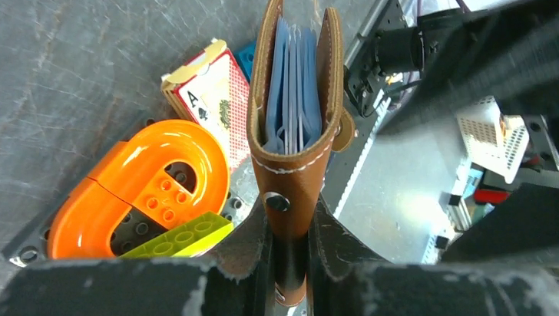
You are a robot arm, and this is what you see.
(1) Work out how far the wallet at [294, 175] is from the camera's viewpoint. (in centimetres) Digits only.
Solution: 7
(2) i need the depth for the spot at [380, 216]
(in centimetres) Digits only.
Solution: 54
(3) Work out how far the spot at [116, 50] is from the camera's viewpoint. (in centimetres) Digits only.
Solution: 24
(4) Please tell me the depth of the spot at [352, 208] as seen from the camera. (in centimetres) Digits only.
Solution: 48
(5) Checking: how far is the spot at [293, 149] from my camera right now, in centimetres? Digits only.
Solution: 8
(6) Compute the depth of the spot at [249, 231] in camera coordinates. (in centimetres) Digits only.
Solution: 9
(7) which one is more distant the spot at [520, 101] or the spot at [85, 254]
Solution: spot at [85, 254]
